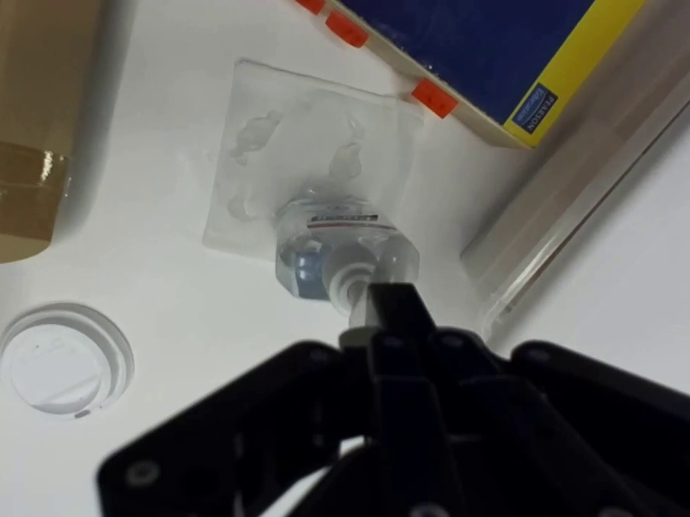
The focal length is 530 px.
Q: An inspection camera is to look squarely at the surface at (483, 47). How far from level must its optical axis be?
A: 88 degrees
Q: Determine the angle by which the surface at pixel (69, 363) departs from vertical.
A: 88 degrees
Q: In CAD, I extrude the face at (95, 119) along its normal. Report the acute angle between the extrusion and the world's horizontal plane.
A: 90 degrees
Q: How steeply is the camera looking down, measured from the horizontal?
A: 72 degrees
